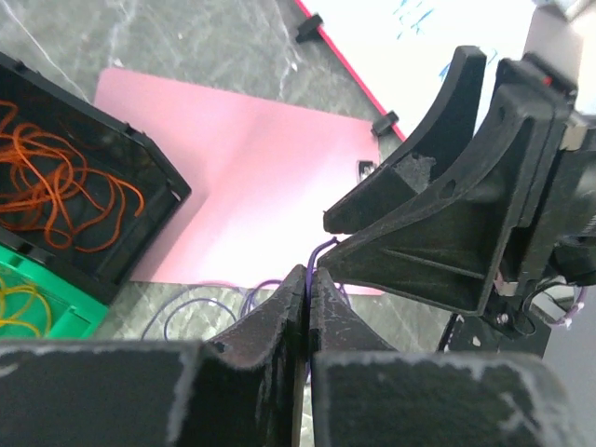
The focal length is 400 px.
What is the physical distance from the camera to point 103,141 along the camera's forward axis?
345 millimetres

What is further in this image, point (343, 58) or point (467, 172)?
point (343, 58)

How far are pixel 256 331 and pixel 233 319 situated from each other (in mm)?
302

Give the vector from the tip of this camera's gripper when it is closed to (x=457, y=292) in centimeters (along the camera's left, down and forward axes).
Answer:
(-7.1, 1.5, 3.6)

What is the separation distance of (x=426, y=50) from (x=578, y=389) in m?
0.442

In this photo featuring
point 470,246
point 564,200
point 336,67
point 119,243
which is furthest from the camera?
point 336,67

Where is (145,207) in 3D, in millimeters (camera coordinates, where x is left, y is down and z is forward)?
(125, -13, 341)

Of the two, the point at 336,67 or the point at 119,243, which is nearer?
the point at 119,243

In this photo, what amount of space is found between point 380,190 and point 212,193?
23.4 centimetres

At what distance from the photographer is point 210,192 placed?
0.411 metres

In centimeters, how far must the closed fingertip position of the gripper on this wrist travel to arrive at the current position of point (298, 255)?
26.6

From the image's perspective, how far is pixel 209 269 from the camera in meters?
0.384

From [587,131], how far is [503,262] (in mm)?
70

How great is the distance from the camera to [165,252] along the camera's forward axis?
37.9 cm

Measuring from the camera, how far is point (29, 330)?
0.326m

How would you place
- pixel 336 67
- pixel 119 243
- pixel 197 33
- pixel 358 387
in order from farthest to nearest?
pixel 336 67 → pixel 197 33 → pixel 119 243 → pixel 358 387

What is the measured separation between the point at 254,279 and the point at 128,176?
15.2cm

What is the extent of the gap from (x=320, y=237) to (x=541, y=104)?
0.312m

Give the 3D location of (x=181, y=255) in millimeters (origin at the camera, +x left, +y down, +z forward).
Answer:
(108, 30, 382)

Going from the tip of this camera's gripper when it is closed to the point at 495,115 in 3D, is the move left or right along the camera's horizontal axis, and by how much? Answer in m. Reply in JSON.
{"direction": "right", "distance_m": 0.067}

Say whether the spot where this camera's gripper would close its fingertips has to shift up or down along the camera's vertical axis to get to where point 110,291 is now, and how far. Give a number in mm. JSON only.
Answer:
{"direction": "down", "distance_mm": 34}

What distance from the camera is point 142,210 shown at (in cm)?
33.9

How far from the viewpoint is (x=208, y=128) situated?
43.4 cm

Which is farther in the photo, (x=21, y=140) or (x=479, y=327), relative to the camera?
(x=479, y=327)

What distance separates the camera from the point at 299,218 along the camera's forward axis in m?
0.429

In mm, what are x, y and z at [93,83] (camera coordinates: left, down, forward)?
(203, -139, 414)

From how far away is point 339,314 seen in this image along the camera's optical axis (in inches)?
3.79
